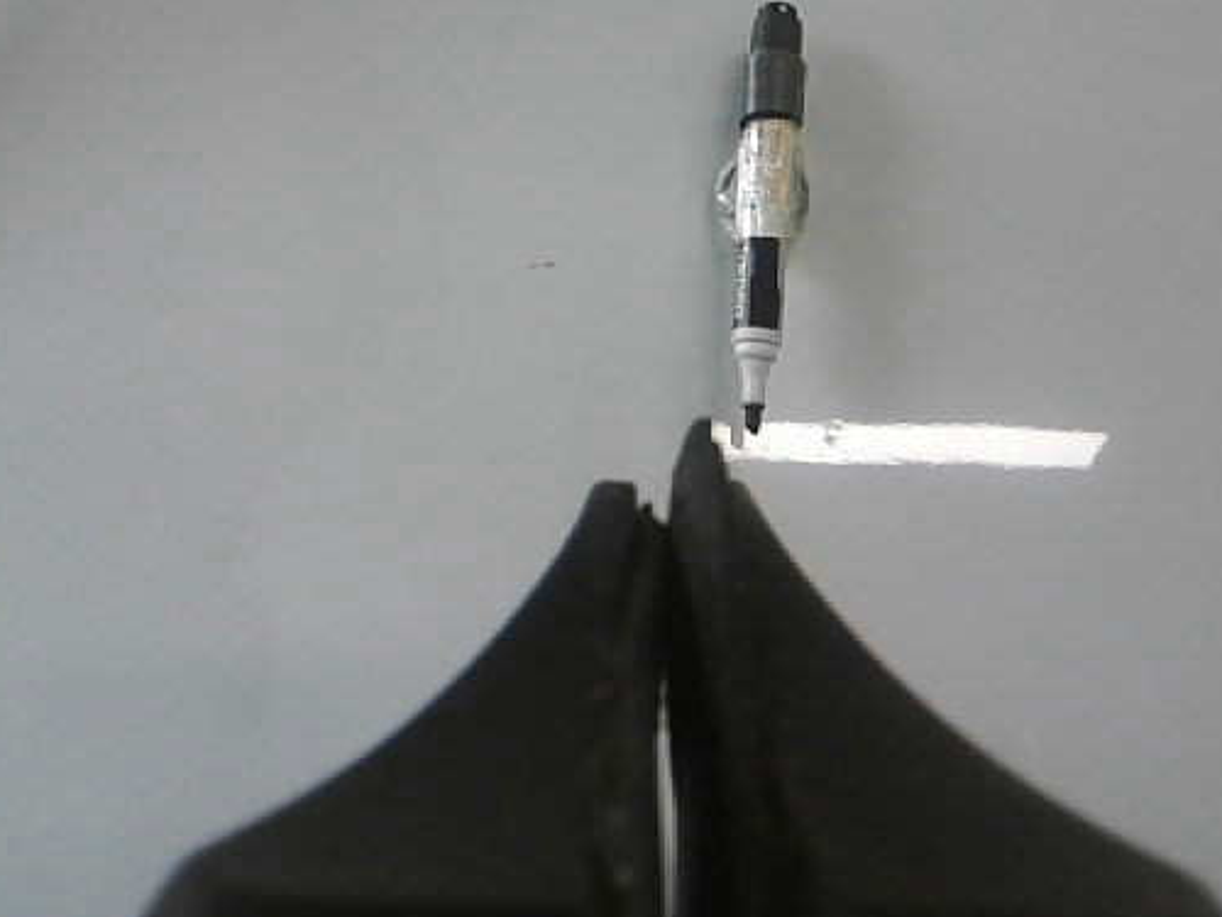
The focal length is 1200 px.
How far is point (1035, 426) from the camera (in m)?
0.38
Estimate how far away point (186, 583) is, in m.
0.35
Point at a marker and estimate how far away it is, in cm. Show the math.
Pixel: (766, 182)
Edge pixels: (767, 6), (767, 399)
Size in pixels = 399 - 6 = 393 px
Real size ≈ 12.4 cm
Distance = focal length × real size / size in pixels = 1200 × 12.4 / 393 = 37.9 cm
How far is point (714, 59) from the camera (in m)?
0.40
